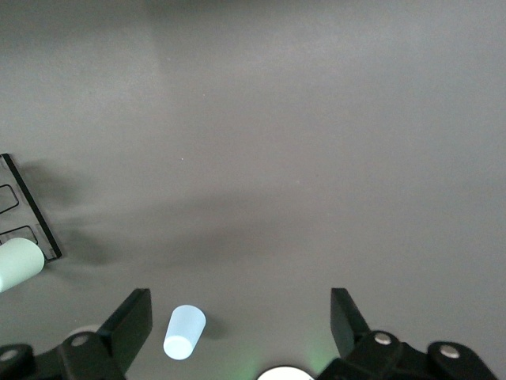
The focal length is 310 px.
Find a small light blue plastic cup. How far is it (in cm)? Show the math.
Location: (184, 332)
Edges: (167, 326), (199, 339)
Apparent size = √((199 - 167)² + (339 - 326)²) = 35 px
True size ≈ 7.0 cm
Depth = focal length · true size / apparent size = 310 · 7.0 / 35 = 62.0 cm
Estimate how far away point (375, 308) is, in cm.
64.7
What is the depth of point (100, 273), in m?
0.645
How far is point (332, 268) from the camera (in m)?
0.623
